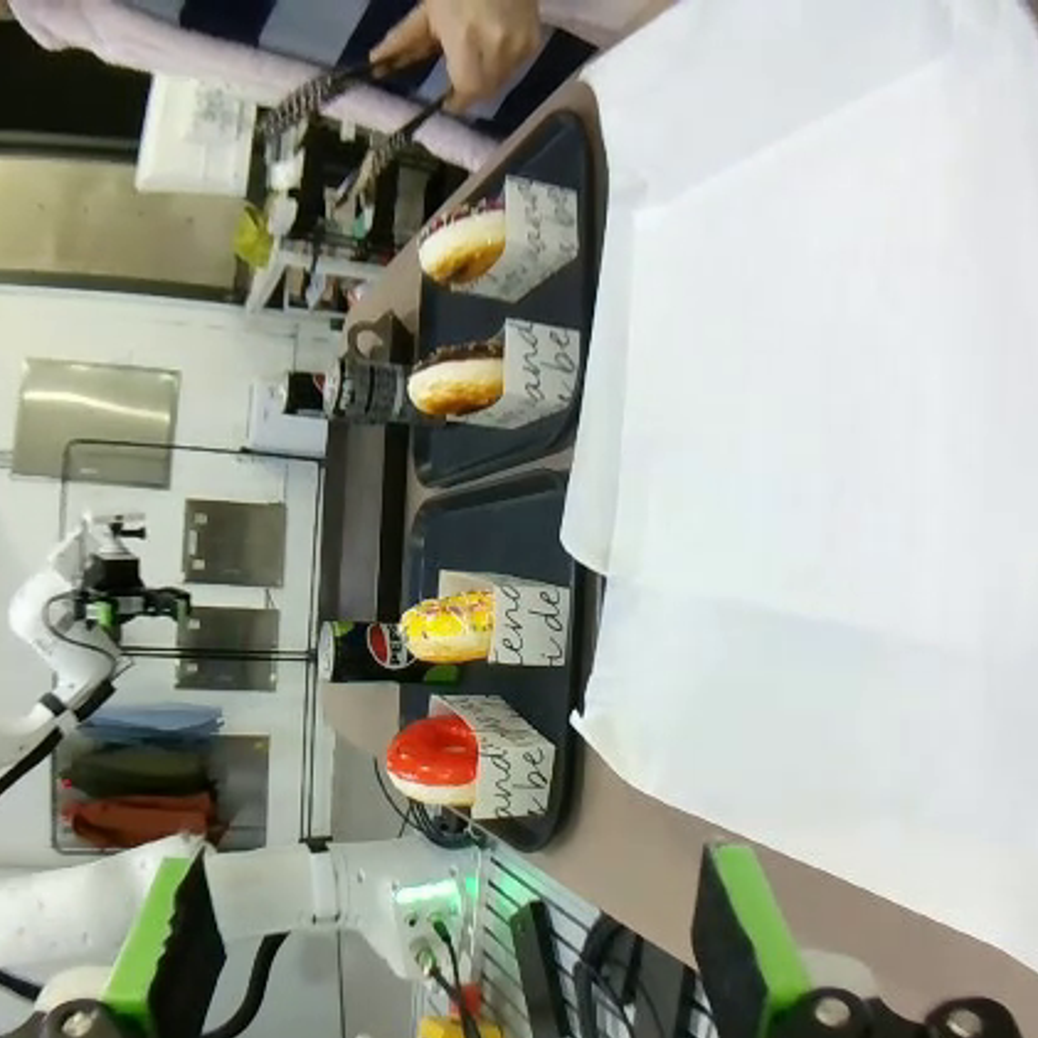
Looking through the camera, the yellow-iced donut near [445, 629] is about 55.8 centimetres away.
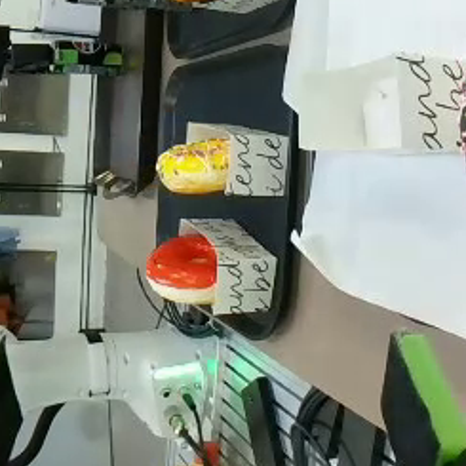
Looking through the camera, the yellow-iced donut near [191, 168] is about 55.9 centimetres away.
